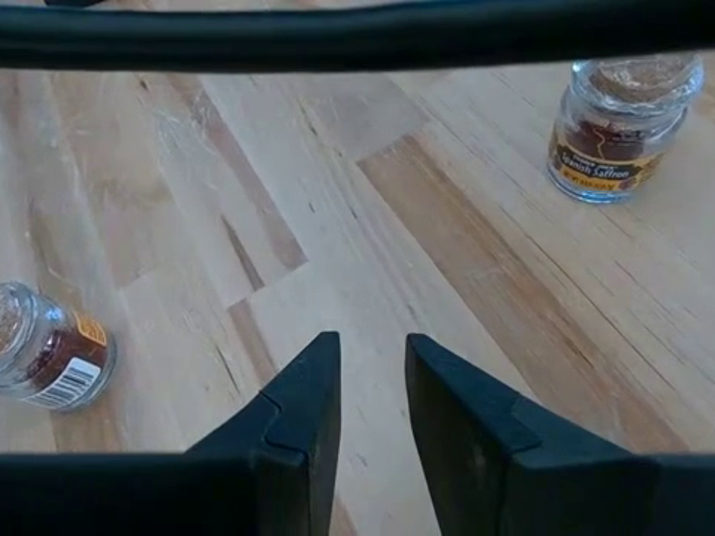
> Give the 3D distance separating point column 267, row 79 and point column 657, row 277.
Straight-line distance, point column 267, row 79 to point column 657, row 277: 8.6 inches.
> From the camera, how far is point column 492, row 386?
The z-distance from the camera to point column 492, row 386 is 3.1 inches.
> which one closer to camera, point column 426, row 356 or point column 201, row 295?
Out of point column 426, row 356 and point column 201, row 295, closest to the camera is point column 426, row 356.
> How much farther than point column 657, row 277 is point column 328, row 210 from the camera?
The difference in camera distance, point column 328, row 210 minus point column 657, row 277, is 1.6 inches.
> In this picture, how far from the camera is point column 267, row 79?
Relative to the camera, point column 267, row 79 sits at a depth of 10.9 inches.
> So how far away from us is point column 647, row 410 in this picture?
In camera coordinates, point column 647, row 410 has a depth of 6.6 inches.
